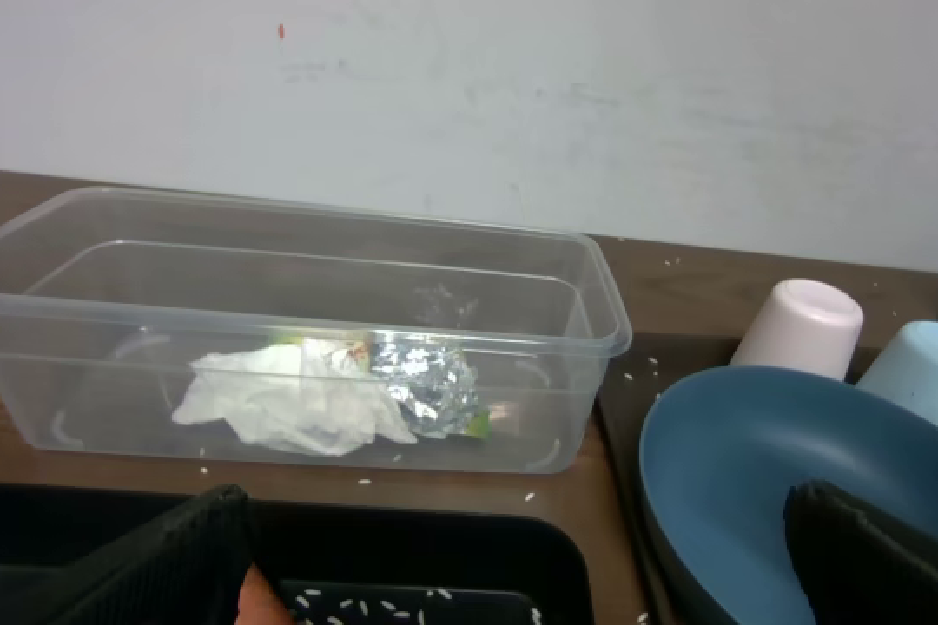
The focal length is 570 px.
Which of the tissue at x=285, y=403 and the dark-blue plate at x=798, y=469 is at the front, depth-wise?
the tissue
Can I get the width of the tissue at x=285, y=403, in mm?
95 millimetres
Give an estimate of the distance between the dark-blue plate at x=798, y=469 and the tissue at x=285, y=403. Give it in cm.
29.1 centimetres
